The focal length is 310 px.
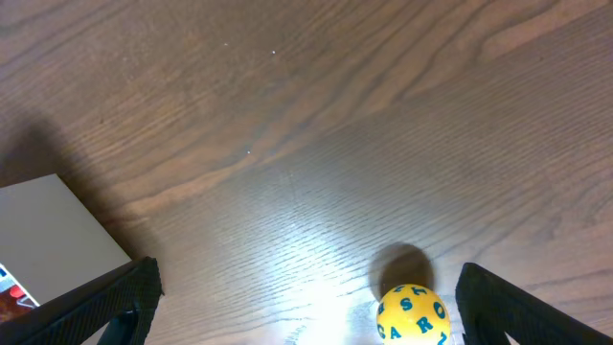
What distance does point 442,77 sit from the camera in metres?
0.271

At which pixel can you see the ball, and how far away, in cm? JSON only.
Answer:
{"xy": [413, 314], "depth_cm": 26.9}

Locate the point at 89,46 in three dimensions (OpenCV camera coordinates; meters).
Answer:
(-0.213, -0.124, 0.306)

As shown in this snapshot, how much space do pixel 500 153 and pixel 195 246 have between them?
321mm

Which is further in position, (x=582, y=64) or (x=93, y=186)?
(x=93, y=186)

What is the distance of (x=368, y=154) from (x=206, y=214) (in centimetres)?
18.1

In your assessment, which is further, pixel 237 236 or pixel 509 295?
pixel 237 236

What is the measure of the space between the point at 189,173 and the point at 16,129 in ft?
0.661

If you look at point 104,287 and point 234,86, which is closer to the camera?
point 104,287

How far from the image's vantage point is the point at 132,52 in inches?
11.89

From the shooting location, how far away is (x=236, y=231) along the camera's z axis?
13.14 inches

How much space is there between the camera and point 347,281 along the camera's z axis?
330 millimetres

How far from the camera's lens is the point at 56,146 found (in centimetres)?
33.7

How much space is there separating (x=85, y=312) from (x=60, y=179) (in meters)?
0.360

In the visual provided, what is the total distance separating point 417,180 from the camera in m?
0.296

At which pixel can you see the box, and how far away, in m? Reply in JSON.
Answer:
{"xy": [53, 235], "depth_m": 0.301}

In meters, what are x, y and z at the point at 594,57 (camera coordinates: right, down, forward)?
(0.238, -0.093, 0.253)

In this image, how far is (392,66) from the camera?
275 millimetres

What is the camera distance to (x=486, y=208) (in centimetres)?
29.3
